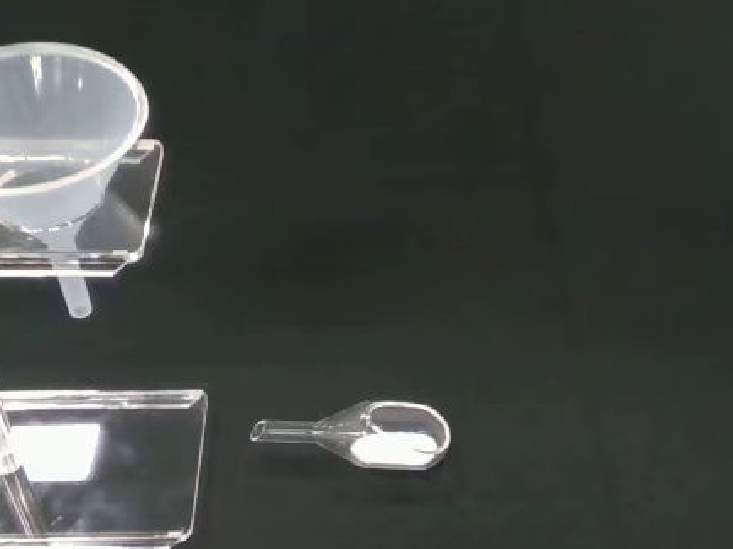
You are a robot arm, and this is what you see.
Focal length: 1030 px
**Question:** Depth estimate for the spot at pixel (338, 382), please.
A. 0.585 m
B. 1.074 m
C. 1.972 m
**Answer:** A. 0.585 m

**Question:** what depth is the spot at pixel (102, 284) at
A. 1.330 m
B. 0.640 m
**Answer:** B. 0.640 m

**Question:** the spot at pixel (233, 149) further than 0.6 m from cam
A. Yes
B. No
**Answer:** A. Yes

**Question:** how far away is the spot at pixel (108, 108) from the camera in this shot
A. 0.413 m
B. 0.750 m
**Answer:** A. 0.413 m

